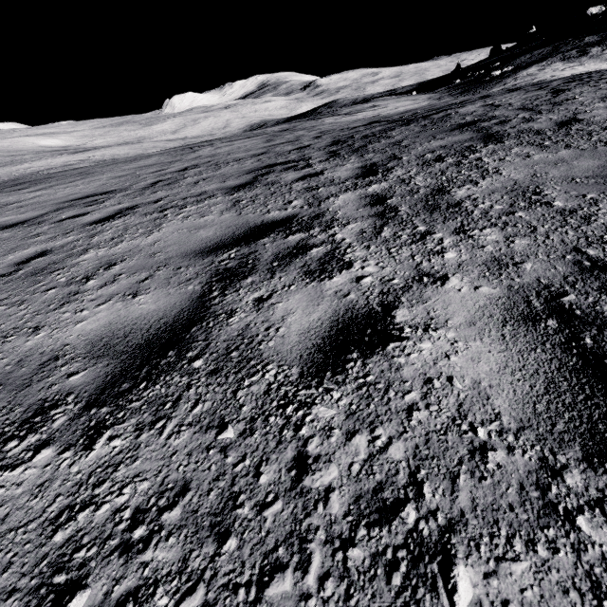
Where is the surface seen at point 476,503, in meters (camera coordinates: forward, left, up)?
(0.94, -0.53, -0.62)

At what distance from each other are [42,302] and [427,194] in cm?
383

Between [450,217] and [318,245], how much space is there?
1224 mm

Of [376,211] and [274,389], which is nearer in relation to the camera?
[274,389]

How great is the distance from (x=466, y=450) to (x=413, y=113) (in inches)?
596

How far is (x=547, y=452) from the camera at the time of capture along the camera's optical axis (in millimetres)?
1024

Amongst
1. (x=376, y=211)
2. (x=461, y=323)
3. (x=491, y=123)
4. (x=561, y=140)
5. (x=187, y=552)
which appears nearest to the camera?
(x=187, y=552)

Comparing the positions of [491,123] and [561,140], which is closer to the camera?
[561,140]

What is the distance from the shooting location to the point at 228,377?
1530mm

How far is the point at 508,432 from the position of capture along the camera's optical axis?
1.10 meters

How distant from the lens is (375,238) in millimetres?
2615

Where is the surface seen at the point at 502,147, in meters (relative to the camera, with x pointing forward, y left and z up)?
(4.29, -2.81, 2.20)

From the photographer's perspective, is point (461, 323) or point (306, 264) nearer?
point (461, 323)

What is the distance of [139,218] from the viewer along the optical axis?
14.4ft

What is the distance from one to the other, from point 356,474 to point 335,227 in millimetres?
2335

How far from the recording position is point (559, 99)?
6.86 m

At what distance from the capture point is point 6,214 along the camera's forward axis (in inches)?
243

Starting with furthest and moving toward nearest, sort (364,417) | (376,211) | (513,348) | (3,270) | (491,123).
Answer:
(491,123) → (3,270) → (376,211) → (513,348) → (364,417)

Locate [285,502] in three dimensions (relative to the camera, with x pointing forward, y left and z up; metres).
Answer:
(1.02, 0.06, -0.67)

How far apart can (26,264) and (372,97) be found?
85707 mm

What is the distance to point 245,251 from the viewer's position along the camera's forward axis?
2.80 m

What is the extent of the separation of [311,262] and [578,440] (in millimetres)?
1829

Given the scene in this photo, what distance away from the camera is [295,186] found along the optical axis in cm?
457
